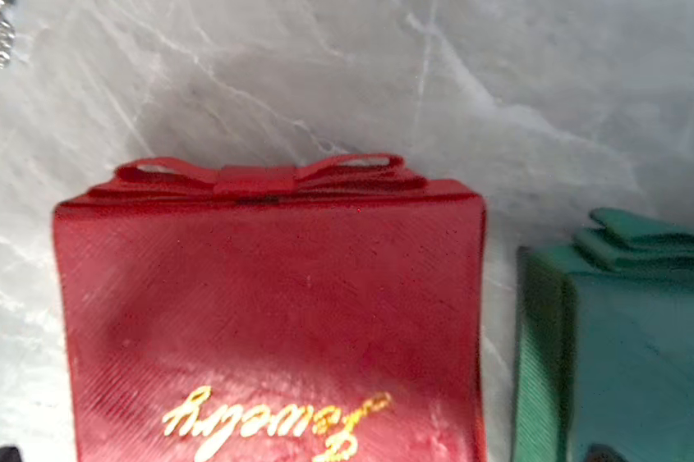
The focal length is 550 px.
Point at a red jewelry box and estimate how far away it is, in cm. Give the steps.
Pixel: (271, 299)
Edge pixels: (72, 390), (479, 390)
Span in the image = 479 - 72 = 407 px
Actual span ≈ 8.1 cm
Depth = focal length * actual span / span in the image = 550 * 8.1 / 407 = 10.9 cm
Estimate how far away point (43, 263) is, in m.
0.15
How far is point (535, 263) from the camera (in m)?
0.12
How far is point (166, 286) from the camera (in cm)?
10.8
